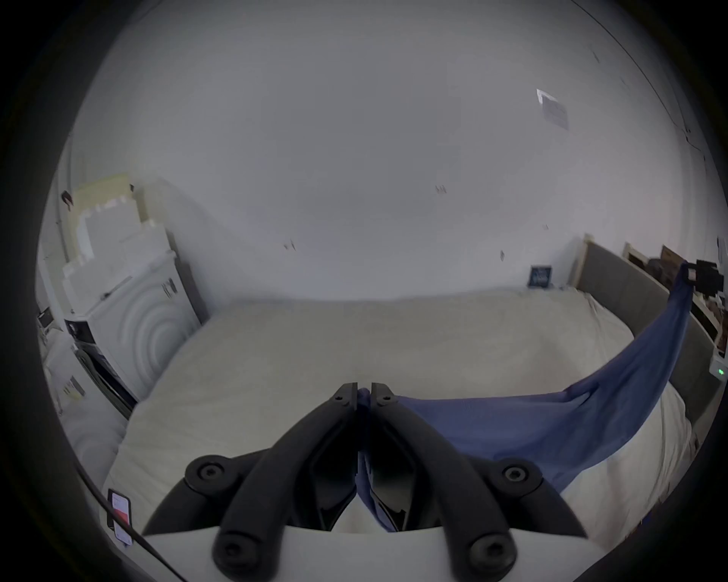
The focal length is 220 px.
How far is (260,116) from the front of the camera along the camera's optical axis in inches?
23.70

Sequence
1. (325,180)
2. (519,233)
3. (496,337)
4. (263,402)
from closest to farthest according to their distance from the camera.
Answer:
(263,402)
(496,337)
(325,180)
(519,233)

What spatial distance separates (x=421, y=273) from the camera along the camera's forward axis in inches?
36.97

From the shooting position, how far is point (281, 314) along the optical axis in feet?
3.028

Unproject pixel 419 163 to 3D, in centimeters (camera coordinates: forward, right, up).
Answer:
(72.0, 21.3, 49.5)

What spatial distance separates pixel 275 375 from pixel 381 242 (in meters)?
0.643

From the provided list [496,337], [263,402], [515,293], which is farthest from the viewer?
[515,293]

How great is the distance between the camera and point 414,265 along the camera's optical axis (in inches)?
36.27

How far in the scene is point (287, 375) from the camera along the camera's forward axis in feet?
1.995

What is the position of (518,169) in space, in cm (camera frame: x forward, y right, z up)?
(69.6, 68.8, 54.7)

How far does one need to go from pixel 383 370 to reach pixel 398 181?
0.681 metres

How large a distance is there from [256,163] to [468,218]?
91.6 centimetres

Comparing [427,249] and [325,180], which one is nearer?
[325,180]

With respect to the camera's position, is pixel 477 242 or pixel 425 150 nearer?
pixel 425 150

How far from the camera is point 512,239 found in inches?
33.63

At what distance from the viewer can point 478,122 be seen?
0.614 meters

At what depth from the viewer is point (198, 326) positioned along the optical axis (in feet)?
3.046

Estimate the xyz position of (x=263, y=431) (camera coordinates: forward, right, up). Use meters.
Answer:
(0.432, -0.257, -0.353)

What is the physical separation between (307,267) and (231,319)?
0.449m

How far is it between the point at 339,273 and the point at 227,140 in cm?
79.2

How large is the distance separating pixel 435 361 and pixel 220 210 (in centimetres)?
106.1

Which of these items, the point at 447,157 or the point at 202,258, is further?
the point at 202,258

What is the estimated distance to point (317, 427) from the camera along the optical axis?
2.72 inches
